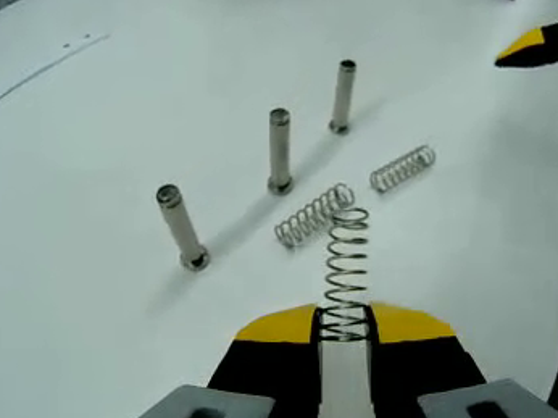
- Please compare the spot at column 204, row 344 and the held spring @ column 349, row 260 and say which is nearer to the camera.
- It looks like the spot at column 204, row 344 is nearer.
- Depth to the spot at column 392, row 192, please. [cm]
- Roughly 22.6cm.
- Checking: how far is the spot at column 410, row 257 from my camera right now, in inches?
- Roughly 7.7in.
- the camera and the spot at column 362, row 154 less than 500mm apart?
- yes
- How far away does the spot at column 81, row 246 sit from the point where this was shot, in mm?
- Close to 203mm.
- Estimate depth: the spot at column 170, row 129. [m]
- 0.268m.
